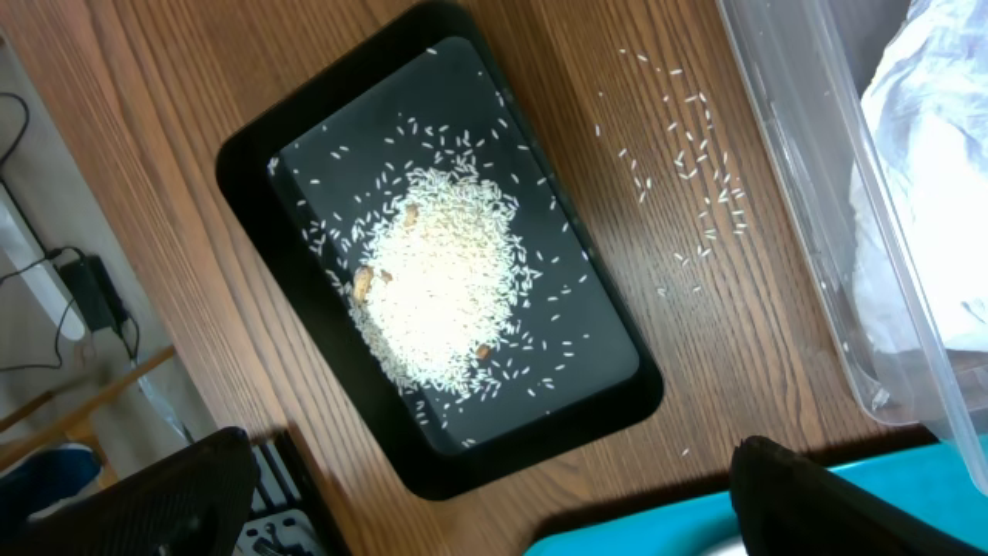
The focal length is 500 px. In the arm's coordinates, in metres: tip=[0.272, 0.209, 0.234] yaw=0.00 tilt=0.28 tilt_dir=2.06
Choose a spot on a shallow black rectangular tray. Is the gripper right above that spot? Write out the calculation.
Shallow black rectangular tray: at (454, 445)
Going straight down, the gripper lands at: (544, 255)
Error right in the image ≈ -0.063 m
Error up in the image ≈ -0.145 m
Image right, in the arm's axes = (cos(yaw), sin(yaw)) = (cos(0.00), sin(0.00)) = (1.000, 0.000)
Image up, in the arm's axes = (-sin(yaw), cos(yaw)) = (0.000, 1.000)
Move = error right * image right + error up * image up = -0.063 * (1.000, 0.000) + (-0.145) * (0.000, 1.000) = (-0.063, -0.145) m
Goal = tip + move = (0.272, 0.209) + (-0.063, -0.145) = (0.209, 0.064) m
Distance to move = sqrt((-0.063)^2 + (-0.145)^2) = 0.158 m
Lined up (within 0.02 m)? 0.158 >= 0.02, so no
